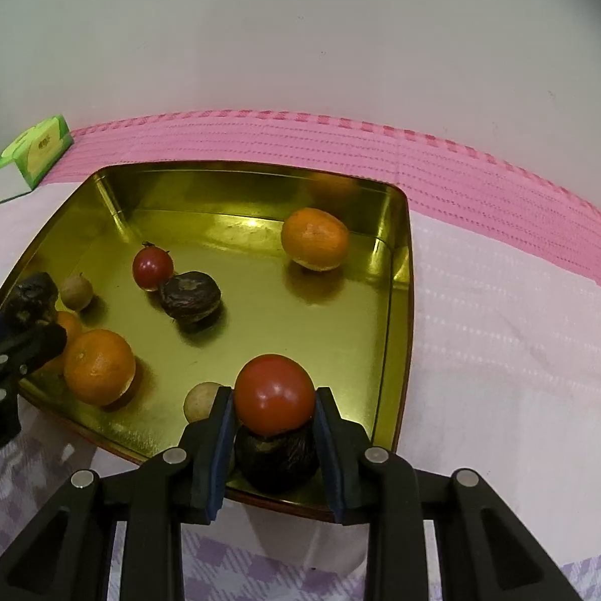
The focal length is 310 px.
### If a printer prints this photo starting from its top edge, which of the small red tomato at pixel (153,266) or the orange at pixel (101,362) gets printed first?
the small red tomato

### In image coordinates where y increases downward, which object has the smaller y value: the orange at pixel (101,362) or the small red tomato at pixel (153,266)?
the small red tomato

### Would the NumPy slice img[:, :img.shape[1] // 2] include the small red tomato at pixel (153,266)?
yes

